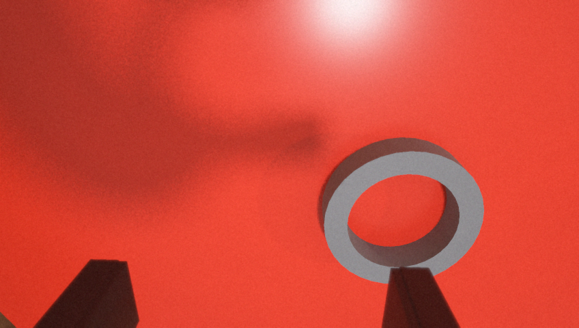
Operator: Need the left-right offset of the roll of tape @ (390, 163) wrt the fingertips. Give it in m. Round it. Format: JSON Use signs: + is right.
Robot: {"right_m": 0.07}
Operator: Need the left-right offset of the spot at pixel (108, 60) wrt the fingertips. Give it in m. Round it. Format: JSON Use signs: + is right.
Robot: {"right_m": -0.11}
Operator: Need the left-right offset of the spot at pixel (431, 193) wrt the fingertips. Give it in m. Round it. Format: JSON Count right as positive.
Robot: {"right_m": 0.11}
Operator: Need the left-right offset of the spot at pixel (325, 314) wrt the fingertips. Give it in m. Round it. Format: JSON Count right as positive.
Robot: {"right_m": 0.04}
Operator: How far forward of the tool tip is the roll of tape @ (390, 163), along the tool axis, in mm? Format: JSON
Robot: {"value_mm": 134}
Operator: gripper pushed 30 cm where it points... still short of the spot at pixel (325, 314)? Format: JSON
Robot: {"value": false}
